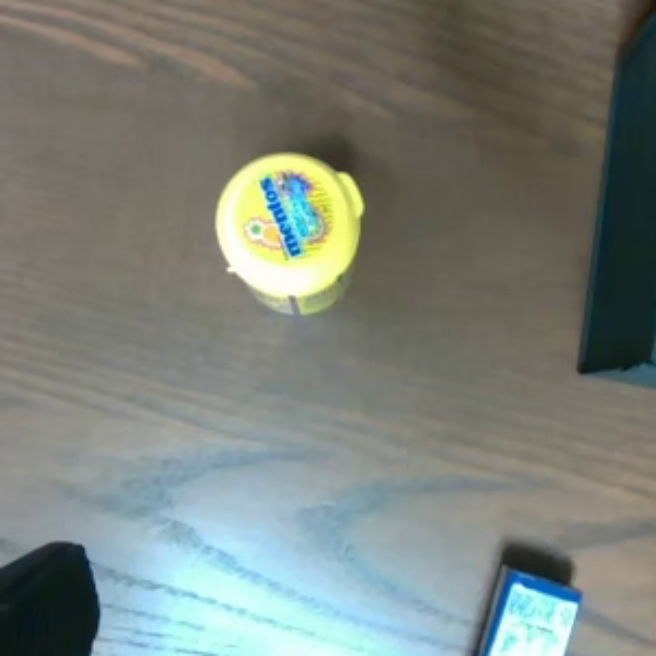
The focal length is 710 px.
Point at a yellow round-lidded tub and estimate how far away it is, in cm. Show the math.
Location: (292, 203)
Edge pixels: (264, 302), (309, 156)
Apparent span = √((309 − 264)² + (302 − 156)²) = 153 px
True span ≈ 6.1 cm
Depth = focal length × true span / apparent span = 710 × 6.1 / 153 = 28.3 cm
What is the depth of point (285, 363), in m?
0.359
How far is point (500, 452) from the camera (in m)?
0.366
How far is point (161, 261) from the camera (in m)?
0.357
